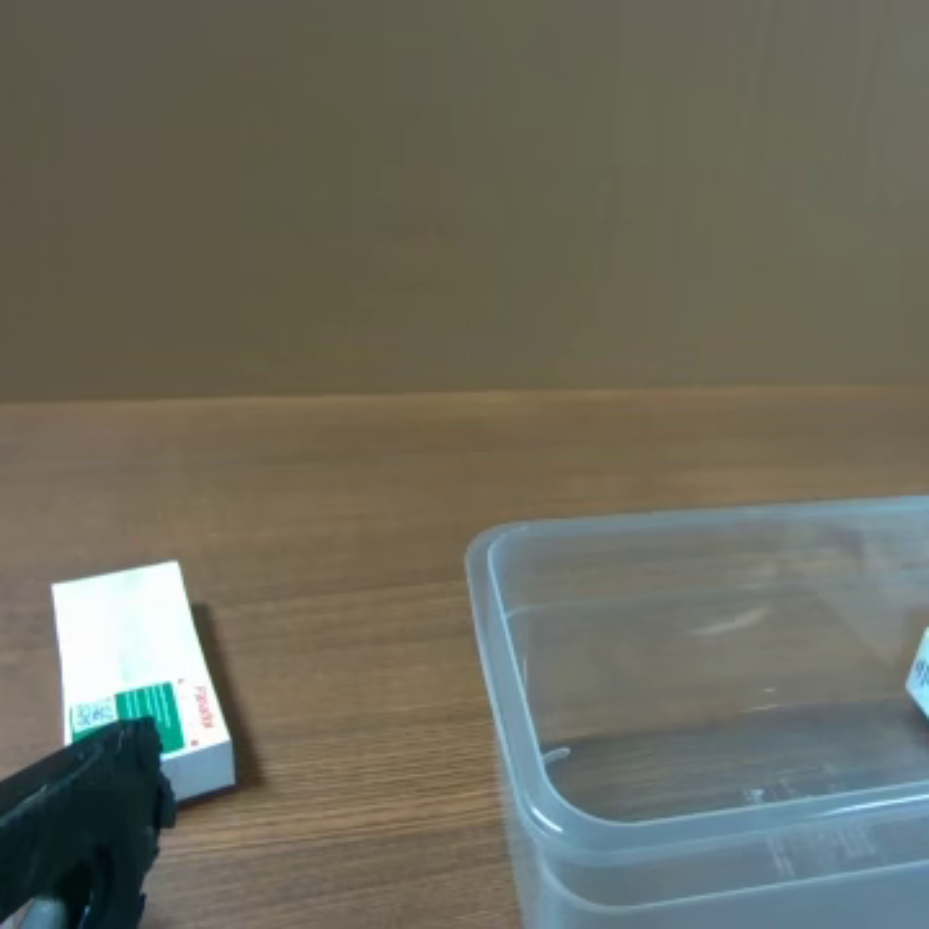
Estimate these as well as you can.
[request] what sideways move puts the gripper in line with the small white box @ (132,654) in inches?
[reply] left 6.6 inches
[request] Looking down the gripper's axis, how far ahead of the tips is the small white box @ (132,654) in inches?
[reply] about 7.2 inches
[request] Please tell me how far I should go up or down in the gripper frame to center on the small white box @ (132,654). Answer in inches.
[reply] down 5.2 inches
